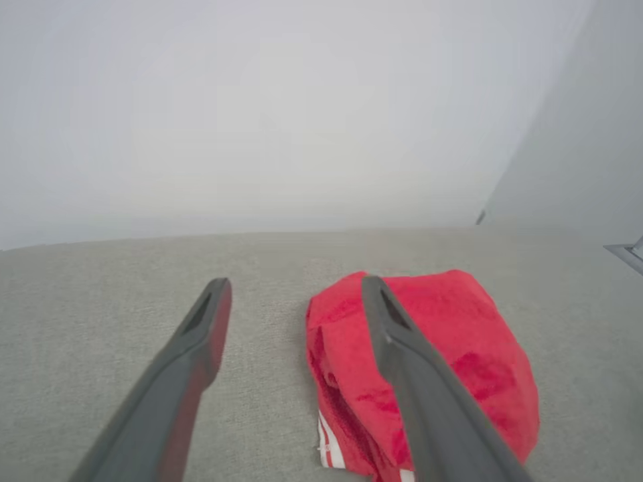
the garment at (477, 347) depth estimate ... 26 centimetres
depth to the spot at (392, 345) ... 8 centimetres
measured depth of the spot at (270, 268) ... 41 centimetres
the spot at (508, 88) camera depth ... 63 centimetres
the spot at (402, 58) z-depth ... 52 centimetres
